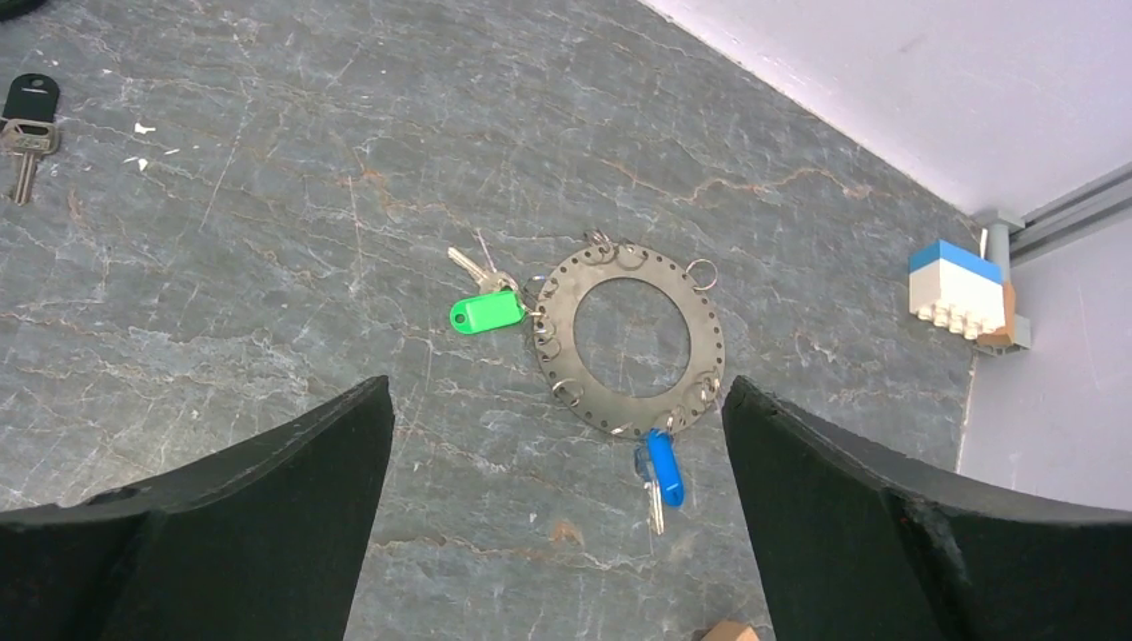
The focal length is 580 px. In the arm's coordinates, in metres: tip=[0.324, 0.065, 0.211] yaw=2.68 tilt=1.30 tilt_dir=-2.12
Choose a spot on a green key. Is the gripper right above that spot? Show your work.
Green key: at (485, 313)
Where the gripper would land: (458, 483)
Offset right in the image: about 0.010 m
Offset up in the image: about 0.104 m
Image right, in the arm's axes = (cos(yaw), sin(yaw)) = (cos(2.68), sin(2.68)) = (-0.895, 0.445)
Image up, in the arm's axes = (-sin(yaw), cos(yaw)) = (-0.445, -0.895)
Move = offset right * image right + offset up * image up = 0.010 * (-0.895, 0.445) + 0.104 * (-0.445, -0.895) = (-0.055, -0.089) m
Target = tip + move = (0.324, 0.065) + (-0.055, -0.089) = (0.269, -0.024) m
Length of the move = sqrt((-0.055)^2 + (-0.089)^2) = 0.105 m
Lined up (within 0.02 m)? 0.105 >= 0.02, so no
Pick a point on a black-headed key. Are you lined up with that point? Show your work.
Black-headed key: at (30, 134)
Where the gripper would land: (458, 483)
Offset right in the image: about -0.255 m
Offset up in the image: about 0.183 m
Image right, in the arm's axes = (cos(yaw), sin(yaw)) = (cos(2.68), sin(2.68)) = (-0.895, 0.445)
Image up, in the arm's axes = (-sin(yaw), cos(yaw)) = (-0.445, -0.895)
Move = offset right * image right + offset up * image up = -0.255 * (-0.895, 0.445) + 0.183 * (-0.445, -0.895) = (0.147, -0.277) m
Target = tip + move = (0.324, 0.065) + (0.147, -0.277) = (0.471, -0.212) m
Length of the move = sqrt(0.147^2 + (-0.277)^2) = 0.314 m
Lined up (within 0.02 m)? 0.314 >= 0.02, so no
